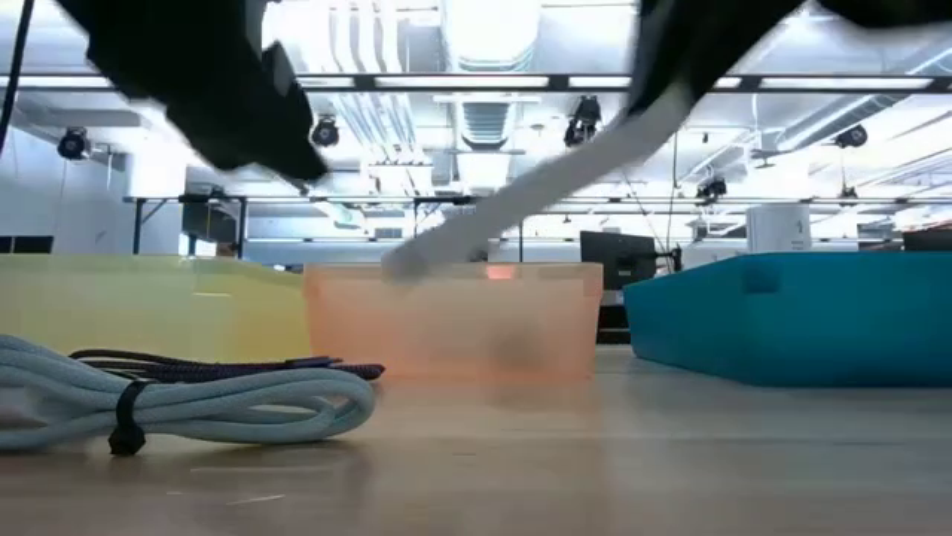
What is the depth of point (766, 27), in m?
0.16
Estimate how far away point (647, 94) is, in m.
0.18
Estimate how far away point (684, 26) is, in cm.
16.4
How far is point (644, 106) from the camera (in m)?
0.18
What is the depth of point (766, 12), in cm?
16.0
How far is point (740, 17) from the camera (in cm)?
16.2
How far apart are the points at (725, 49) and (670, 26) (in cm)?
2.2
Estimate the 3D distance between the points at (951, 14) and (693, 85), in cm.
9.9
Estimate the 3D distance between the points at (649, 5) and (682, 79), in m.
0.03
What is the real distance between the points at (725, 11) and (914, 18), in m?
0.09
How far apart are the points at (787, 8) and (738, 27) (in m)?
0.01
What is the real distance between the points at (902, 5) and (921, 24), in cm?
1.4
